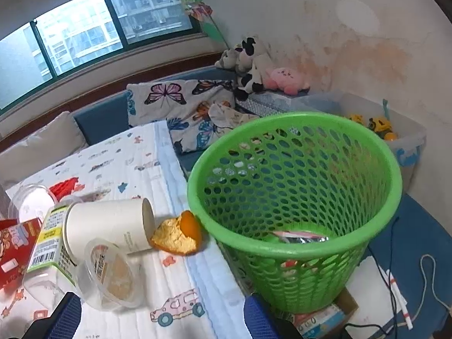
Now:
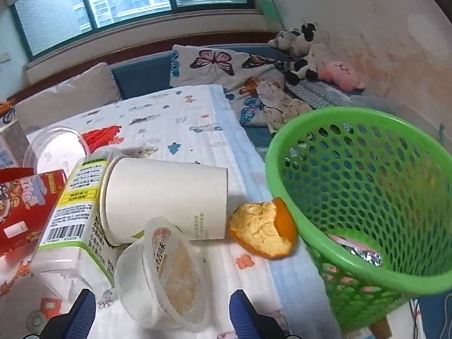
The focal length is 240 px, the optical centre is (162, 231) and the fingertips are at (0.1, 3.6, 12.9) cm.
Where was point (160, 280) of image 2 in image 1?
[103, 279]
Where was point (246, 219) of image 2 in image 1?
[168, 231]
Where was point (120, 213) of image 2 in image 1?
[77, 241]
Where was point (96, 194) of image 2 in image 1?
[61, 231]
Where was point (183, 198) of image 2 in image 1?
[116, 224]
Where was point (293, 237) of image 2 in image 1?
[199, 236]
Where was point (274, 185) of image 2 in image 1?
[192, 202]
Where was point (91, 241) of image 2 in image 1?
[60, 262]
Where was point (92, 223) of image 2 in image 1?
[60, 250]
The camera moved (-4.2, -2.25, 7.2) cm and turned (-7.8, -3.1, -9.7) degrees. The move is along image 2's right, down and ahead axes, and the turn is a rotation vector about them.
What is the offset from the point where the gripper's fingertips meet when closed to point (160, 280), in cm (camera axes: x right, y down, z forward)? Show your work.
Match in image 1: (103, 279)
Lens distortion: too large to triangulate
Depth by eye ~ 13.3 cm
Right of the camera = (x - centre x) * depth / focal length = (160 - 162) * 13.3 / 240 = -0.1 cm
Down from the camera = (y - centre y) * depth / focal length = (280 - 231) * 13.3 / 240 = 2.7 cm
From the fingertips = (right, down, depth) - fingertips = (-0.1, 2.7, 13.3) - (0.1, 3.6, 12.9) = (-0.2, -0.9, 0.4) cm
Between the fingers? maybe
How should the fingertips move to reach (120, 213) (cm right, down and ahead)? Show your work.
Match in image 1: (77, 241)
Lens distortion: too large to triangulate
Depth by eye ~ 15.6 cm
Right of the camera = (x - centre x) * depth / focal length = (120 - 162) * 15.6 / 240 = -2.7 cm
Down from the camera = (y - centre y) * depth / focal length = (213 - 231) * 15.6 / 240 = -1.2 cm
From the fingertips = (right, down, depth) - fingertips = (-2.7, -1.2, 15.6) - (0.1, 3.6, 12.9) = (-2.8, -4.8, 2.7) cm
Between the fingers? no
